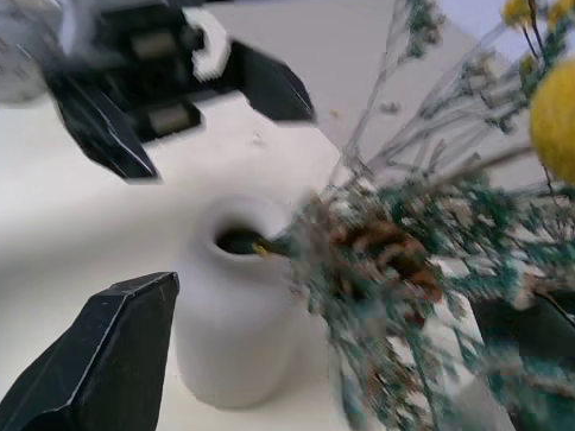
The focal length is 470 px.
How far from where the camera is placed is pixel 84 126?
0.689ft

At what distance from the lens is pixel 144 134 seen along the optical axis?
24.4cm

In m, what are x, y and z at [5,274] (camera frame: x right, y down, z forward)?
(-0.213, 0.045, 0.351)

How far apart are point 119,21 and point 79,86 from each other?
3.5 centimetres

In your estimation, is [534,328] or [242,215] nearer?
[534,328]

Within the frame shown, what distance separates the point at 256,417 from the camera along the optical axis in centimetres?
30.8

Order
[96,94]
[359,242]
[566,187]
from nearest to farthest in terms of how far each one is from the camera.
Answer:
[566,187] < [359,242] < [96,94]

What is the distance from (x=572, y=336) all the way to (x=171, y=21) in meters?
0.217

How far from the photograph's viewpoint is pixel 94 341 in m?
0.067

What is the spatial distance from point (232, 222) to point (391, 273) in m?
0.133

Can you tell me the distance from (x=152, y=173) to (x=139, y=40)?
0.074 meters

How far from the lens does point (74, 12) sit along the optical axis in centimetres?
22.2

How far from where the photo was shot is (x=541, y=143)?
99 millimetres

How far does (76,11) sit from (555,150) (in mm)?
213

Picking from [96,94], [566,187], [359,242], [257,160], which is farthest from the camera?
[257,160]

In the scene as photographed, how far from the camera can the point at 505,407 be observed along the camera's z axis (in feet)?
0.253

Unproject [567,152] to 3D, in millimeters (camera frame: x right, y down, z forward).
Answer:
(56, -13, 94)

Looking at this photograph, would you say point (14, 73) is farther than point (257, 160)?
No

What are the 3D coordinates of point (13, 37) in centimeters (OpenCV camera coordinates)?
(-14.9, -9.7, 26.0)

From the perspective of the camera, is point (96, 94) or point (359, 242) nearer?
point (359, 242)

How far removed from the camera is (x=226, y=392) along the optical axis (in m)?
0.291

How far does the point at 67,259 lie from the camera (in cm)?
37.0

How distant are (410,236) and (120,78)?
0.544ft
